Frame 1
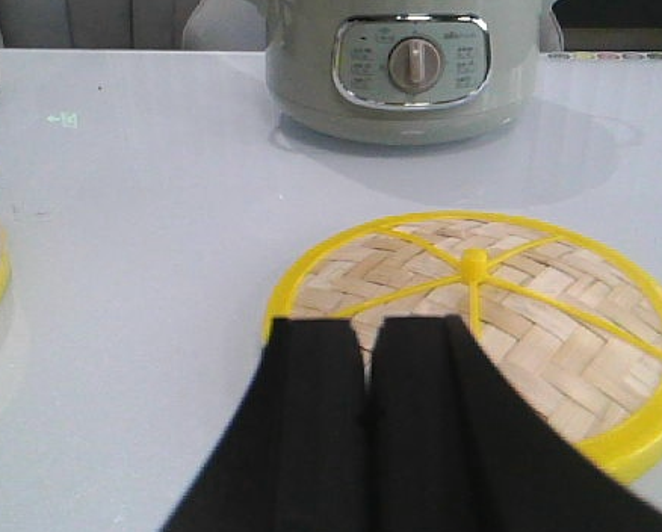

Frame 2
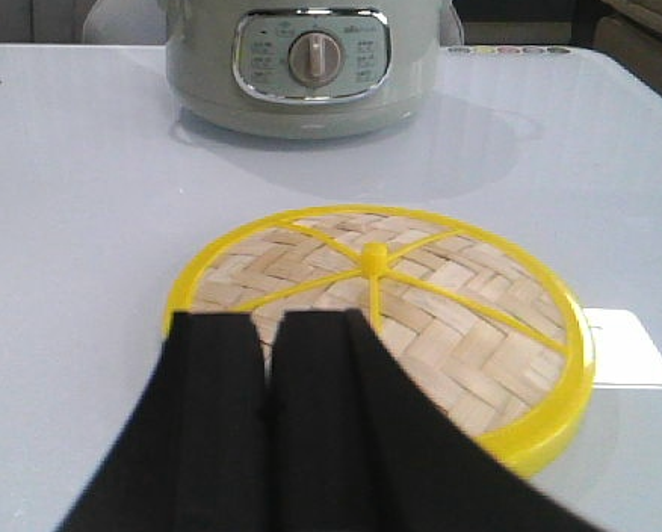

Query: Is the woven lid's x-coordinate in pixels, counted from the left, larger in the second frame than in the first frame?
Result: No.
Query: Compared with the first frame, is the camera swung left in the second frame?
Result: No.
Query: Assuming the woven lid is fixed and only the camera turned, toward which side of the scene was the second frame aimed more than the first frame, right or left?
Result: Right.
